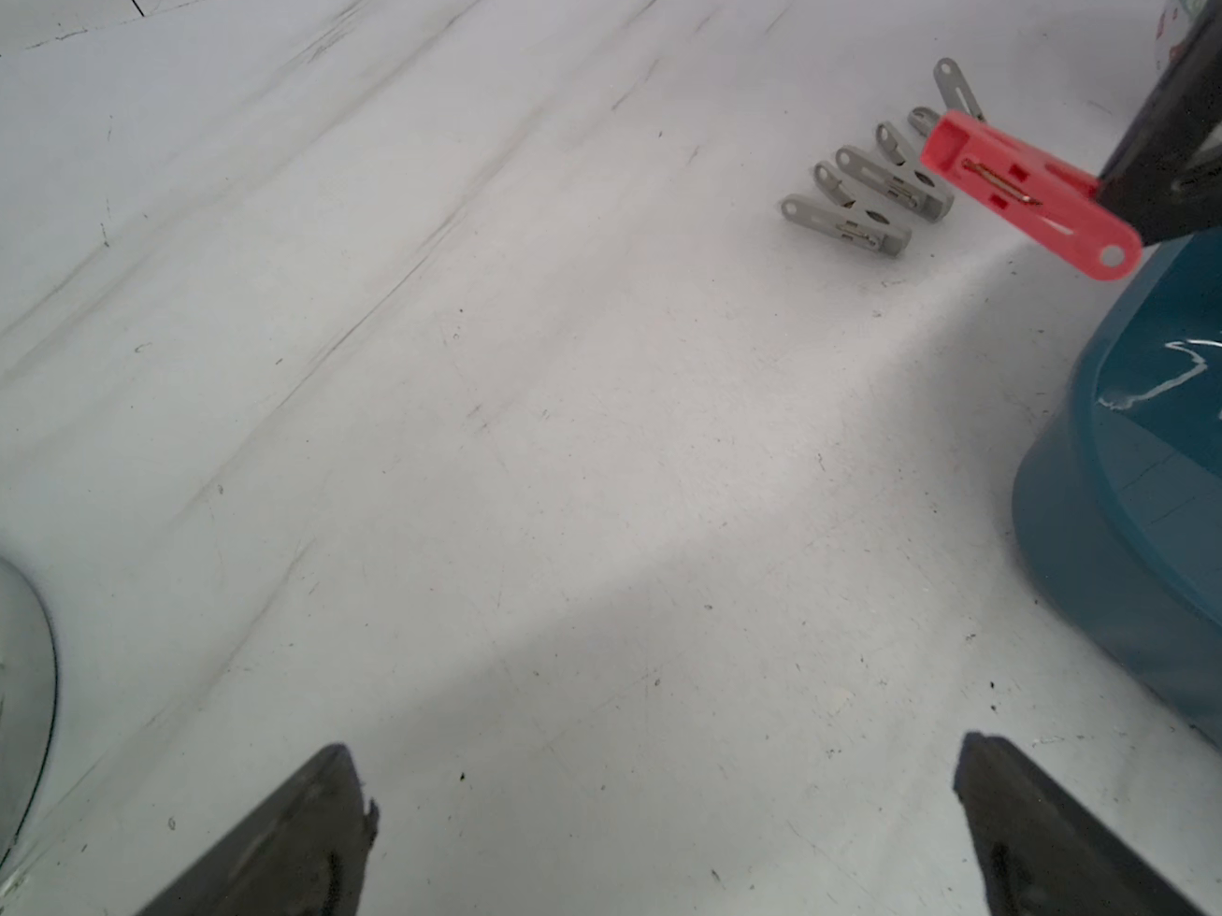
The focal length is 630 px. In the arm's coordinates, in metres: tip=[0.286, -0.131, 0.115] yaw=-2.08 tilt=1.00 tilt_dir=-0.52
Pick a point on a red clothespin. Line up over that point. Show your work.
Red clothespin: at (1038, 190)
Spot straight below the gripper: (642, 781)
Offset right in the image ≈ 0.073 m
Offset up in the image ≈ 0.087 m
Image right, in the arm's axes = (cos(yaw), sin(yaw)) = (cos(-2.08), sin(-2.08)) = (-0.487, -0.873)
Image up, in the arm's axes = (-sin(yaw), cos(yaw)) = (0.873, -0.487)
Move = offset right * image right + offset up * image up = 0.073 * (-0.487, -0.873) + 0.087 * (0.873, -0.487) = (0.040, -0.106) m
Target = tip + move = (0.286, -0.131) + (0.040, -0.106) = (0.326, -0.237) m
Distance to move = sqrt(0.040^2 + (-0.106)^2) = 0.113 m
Lined up already (within 0.02 m)? 0.113 >= 0.02, so no
